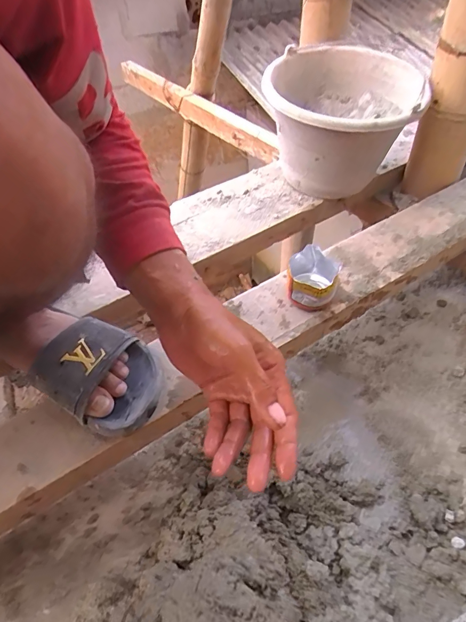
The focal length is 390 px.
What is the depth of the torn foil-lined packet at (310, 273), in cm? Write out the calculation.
Opposite edges: (312, 244), (312, 311)
Actual span ≈ 9.0 cm
Span in the image = 311 - 244 = 67 px
Distance from the camera = focal length × actual span / span in the image = 390 × 9.0 / 67 = 52.4 cm
